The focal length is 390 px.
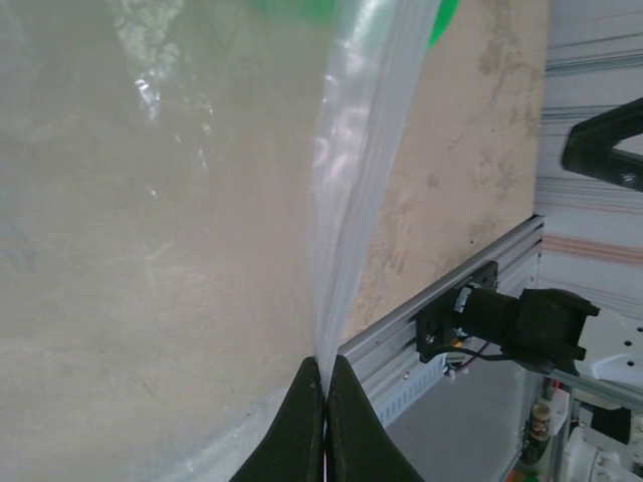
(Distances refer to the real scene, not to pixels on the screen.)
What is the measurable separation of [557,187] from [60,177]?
0.734m

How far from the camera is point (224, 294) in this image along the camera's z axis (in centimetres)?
26.4

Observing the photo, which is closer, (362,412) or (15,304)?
(362,412)

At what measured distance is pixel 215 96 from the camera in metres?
0.234

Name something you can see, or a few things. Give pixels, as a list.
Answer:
- basket [443, 23]
- bag [352, 171]

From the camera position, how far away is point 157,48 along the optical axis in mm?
206

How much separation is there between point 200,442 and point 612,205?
69.3 centimetres

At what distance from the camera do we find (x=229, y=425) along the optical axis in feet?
0.946

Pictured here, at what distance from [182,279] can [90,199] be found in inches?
2.77

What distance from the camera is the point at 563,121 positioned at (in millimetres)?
643

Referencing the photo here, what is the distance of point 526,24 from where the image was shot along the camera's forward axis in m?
0.514

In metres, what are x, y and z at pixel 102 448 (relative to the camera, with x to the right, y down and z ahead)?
(-0.125, 0.122, 0.226)

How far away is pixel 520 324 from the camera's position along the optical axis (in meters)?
0.429

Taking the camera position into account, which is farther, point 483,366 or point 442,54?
point 483,366

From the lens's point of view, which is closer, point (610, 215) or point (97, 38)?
point (97, 38)

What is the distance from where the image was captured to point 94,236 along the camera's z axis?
20.3 cm

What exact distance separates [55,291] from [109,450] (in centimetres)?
10.4

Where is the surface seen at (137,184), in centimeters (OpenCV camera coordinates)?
(-9.8, -3.0, 21.2)
